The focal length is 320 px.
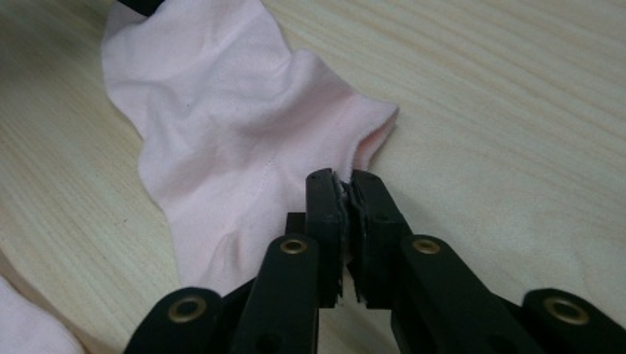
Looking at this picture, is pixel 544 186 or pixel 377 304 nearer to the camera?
pixel 377 304

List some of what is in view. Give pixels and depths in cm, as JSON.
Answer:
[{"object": "cloth", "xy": [236, 140], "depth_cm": 9.7}]

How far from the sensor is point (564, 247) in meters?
0.102

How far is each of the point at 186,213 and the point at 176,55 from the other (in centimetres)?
8.1

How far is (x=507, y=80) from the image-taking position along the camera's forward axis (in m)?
0.125

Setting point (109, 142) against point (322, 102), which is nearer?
point (322, 102)

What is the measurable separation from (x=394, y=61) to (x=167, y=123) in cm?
9.3

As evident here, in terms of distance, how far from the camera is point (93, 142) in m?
0.139

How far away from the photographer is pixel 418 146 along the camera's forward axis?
0.120m

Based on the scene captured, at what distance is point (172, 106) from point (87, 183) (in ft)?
0.178

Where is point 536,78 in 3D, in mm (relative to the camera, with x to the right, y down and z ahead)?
(87, -38, 124)

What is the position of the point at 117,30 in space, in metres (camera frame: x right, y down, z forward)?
(-0.094, -0.071, 0.153)

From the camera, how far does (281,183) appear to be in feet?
0.318

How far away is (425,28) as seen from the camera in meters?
0.138

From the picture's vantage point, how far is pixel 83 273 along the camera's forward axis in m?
0.119

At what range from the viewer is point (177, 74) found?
132 mm

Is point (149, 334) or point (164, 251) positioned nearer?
point (149, 334)

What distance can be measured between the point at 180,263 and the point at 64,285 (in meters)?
0.052
